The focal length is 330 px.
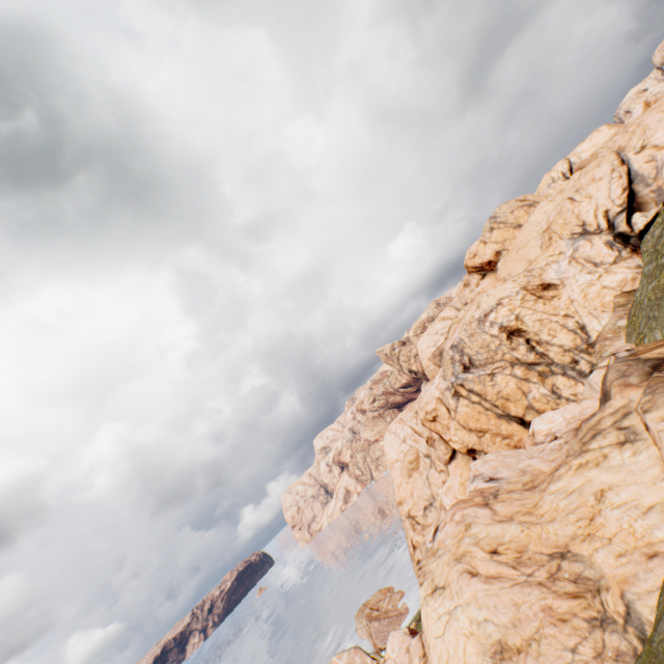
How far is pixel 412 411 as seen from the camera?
6072 cm

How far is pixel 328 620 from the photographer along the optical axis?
2630 inches

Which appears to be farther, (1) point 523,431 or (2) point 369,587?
(2) point 369,587

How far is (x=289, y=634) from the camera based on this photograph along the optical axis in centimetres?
7794

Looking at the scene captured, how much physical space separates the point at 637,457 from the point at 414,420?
152ft

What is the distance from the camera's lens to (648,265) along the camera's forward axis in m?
24.4

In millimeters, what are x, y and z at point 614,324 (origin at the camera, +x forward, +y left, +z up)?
(27625, -23524, 647)

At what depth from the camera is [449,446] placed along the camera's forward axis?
4519 cm

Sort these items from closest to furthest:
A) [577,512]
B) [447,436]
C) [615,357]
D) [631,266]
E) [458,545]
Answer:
[577,512] < [458,545] < [615,357] < [631,266] < [447,436]

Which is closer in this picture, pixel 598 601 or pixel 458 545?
pixel 598 601

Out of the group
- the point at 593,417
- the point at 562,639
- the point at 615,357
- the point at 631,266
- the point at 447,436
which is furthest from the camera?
the point at 447,436

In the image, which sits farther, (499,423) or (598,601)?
(499,423)

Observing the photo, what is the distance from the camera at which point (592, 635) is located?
36.1 ft

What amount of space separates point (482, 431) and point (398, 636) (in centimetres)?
2185

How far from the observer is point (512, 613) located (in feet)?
42.1

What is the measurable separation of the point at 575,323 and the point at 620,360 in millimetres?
15943

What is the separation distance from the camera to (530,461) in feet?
71.4

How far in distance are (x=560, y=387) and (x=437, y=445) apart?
19.7 metres

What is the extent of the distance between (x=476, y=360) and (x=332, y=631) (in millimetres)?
59340

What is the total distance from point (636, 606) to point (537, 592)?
3.14 meters

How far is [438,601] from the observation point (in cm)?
1535

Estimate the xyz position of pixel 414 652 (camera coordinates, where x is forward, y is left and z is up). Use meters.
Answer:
(27.52, -6.84, -26.53)

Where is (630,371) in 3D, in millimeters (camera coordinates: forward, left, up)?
(17828, -16017, -2145)
